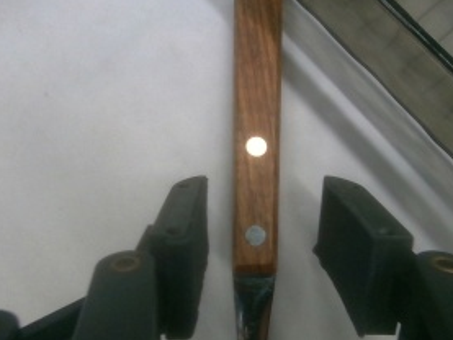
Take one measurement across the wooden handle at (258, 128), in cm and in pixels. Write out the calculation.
Physical span ~ 1.4 cm
Opposite edges: (234, 128), (278, 129)
Span in the image = sqrt((278 - 234)**2 + (129 - 128)**2) = 44 px
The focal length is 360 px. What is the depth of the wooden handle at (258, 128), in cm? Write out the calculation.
Distance from the camera = focal length * physical span / span in the image = 360 * 1.4 / 44 = 11.5 cm
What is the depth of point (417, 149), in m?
0.118
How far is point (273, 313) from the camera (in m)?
0.112
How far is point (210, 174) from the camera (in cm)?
12.0
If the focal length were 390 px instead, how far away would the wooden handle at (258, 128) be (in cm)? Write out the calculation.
Distance from the camera = focal length * physical span / span in the image = 390 * 1.4 / 44 = 12.4 cm
